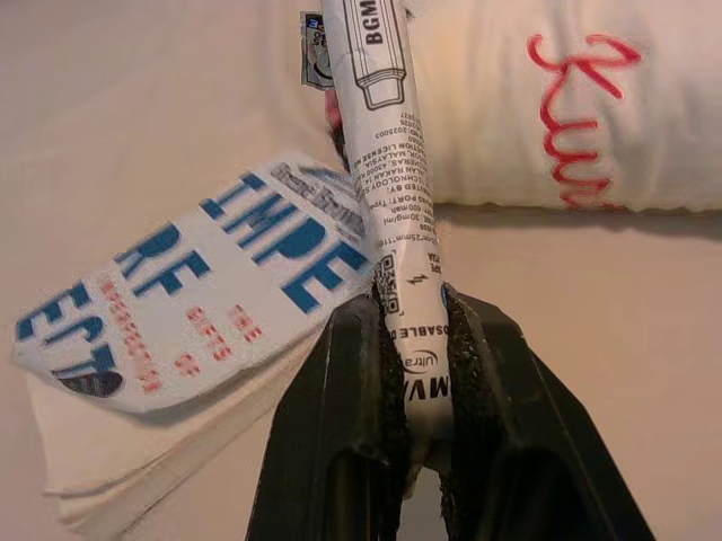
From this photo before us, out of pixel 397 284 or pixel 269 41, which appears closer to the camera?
pixel 397 284

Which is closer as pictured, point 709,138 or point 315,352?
point 315,352

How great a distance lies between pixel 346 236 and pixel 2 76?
0.519 metres

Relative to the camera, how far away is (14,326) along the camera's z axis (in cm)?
25.7

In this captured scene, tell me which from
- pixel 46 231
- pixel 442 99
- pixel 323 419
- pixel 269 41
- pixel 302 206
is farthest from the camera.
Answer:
pixel 269 41

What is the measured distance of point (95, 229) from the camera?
298mm

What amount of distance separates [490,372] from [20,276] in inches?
12.48

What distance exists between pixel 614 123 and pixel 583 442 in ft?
0.519

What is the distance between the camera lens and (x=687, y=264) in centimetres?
19.1

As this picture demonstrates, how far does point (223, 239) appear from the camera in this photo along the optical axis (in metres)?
0.256

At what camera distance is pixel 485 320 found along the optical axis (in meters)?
0.076

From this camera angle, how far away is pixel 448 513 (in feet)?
0.240

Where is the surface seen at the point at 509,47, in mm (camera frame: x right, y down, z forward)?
(62, -92, 190)

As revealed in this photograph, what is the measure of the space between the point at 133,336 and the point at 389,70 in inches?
7.15

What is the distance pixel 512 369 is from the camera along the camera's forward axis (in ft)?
0.218

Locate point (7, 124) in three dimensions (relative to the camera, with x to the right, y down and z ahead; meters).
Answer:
(-0.332, -0.134, 0.424)

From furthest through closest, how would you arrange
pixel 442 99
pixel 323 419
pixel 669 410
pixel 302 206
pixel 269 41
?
pixel 269 41
pixel 302 206
pixel 442 99
pixel 669 410
pixel 323 419

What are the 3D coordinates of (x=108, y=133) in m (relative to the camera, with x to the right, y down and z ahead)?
(-0.211, -0.112, 0.378)

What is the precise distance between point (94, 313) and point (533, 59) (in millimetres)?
246

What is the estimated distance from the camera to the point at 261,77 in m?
0.388

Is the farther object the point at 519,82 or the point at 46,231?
the point at 46,231

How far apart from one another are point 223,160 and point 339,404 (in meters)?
0.288

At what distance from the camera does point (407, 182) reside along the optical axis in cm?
10.5
